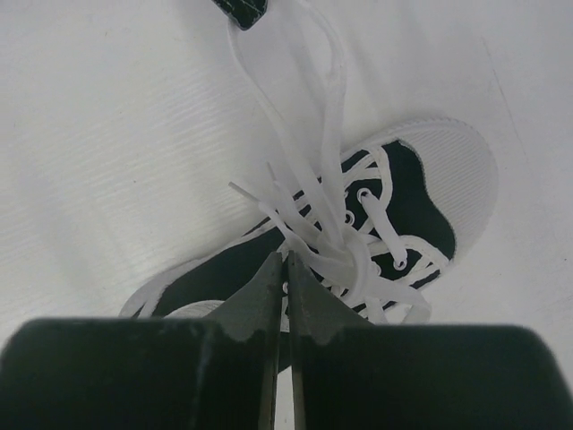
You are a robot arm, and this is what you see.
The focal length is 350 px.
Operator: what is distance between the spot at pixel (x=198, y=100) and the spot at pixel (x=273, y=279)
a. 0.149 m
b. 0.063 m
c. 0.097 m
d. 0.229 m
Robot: a. 0.149 m
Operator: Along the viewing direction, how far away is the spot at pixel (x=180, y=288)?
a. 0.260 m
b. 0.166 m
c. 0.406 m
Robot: b. 0.166 m
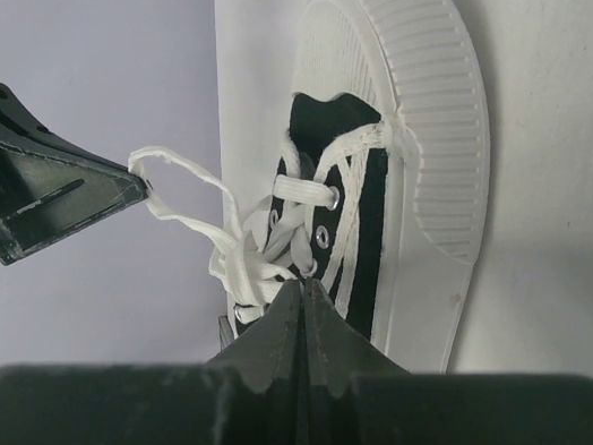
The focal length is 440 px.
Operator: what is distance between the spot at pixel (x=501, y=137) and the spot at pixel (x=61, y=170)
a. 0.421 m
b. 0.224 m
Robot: b. 0.224 m
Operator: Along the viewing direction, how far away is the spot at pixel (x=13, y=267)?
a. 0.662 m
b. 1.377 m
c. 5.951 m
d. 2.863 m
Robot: a. 0.662 m
